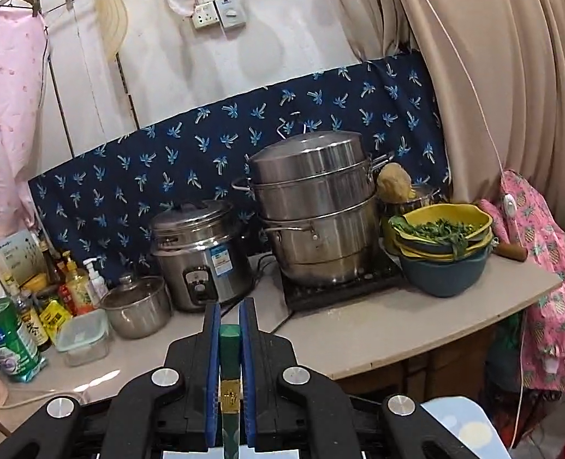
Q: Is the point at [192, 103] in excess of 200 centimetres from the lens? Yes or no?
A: no
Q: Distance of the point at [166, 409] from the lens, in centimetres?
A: 6 centimetres
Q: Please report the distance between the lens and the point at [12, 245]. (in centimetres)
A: 86 centimetres
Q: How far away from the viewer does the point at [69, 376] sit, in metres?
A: 0.64 metres
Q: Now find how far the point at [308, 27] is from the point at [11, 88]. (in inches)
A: 42 inches
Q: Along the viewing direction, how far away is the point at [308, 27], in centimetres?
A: 104 centimetres
